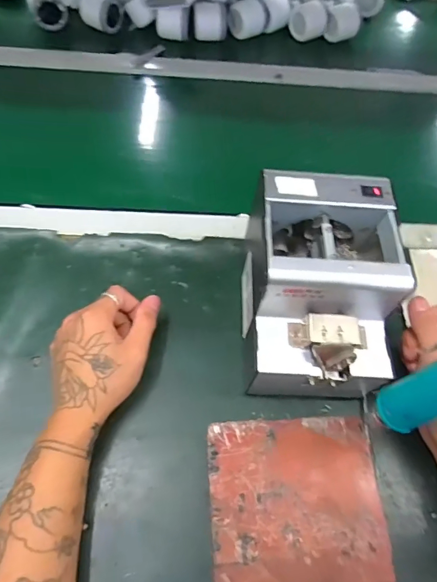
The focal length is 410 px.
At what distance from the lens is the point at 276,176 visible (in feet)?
1.245

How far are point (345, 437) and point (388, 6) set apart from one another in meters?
0.995

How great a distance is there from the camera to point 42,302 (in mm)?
454

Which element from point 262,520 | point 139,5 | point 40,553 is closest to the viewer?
point 40,553

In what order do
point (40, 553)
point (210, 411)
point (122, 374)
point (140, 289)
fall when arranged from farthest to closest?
point (140, 289) → point (210, 411) → point (122, 374) → point (40, 553)

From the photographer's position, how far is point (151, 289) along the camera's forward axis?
0.478m

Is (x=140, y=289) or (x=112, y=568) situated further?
(x=140, y=289)

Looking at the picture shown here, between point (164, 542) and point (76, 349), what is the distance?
185mm

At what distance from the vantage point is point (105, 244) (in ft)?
1.629

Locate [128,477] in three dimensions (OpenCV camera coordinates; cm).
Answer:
(-8.4, 17.3, 38.3)

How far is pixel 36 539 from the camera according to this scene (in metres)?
0.307

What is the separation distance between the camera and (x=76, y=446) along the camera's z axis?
0.346 metres

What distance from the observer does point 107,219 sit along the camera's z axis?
531 millimetres

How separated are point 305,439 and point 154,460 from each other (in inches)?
5.58

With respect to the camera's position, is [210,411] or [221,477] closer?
[221,477]

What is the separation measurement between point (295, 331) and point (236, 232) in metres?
0.190

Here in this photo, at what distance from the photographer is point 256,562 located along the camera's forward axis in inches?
12.79

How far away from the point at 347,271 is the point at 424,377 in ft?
0.328

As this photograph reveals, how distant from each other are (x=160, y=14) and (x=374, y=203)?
57.9 centimetres

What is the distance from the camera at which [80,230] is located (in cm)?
50.6

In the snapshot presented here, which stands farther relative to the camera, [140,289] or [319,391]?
[140,289]

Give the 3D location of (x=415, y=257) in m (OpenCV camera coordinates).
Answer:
(0.260, -0.044, 0.537)

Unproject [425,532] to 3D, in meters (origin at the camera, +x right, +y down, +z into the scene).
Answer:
(0.192, 0.223, 0.384)
